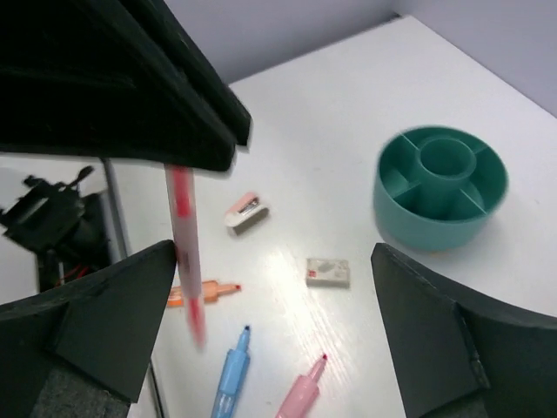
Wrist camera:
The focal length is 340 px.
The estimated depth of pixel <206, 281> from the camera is 0.457 meters.
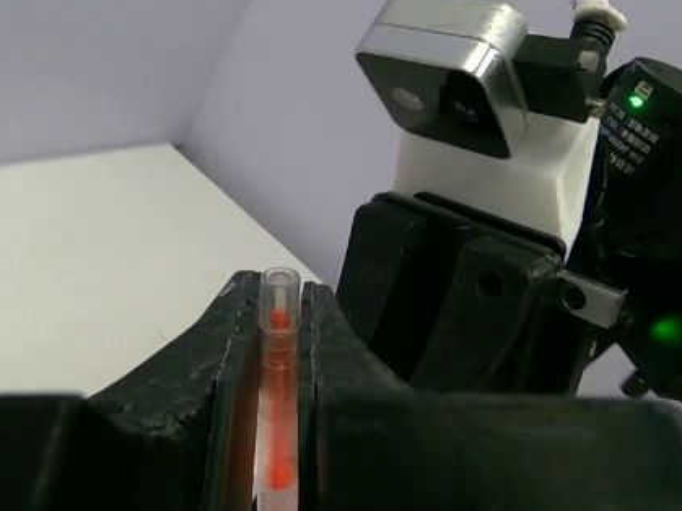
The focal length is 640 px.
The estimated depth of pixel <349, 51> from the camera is 0.856 meters.
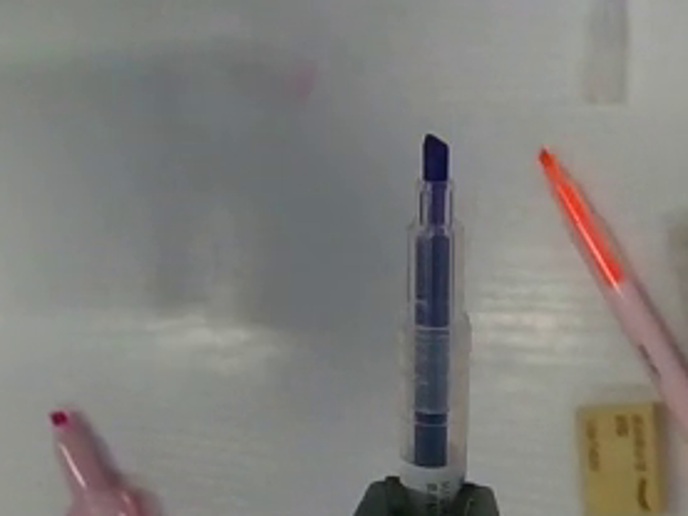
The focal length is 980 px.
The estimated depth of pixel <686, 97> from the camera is 0.272 meters.
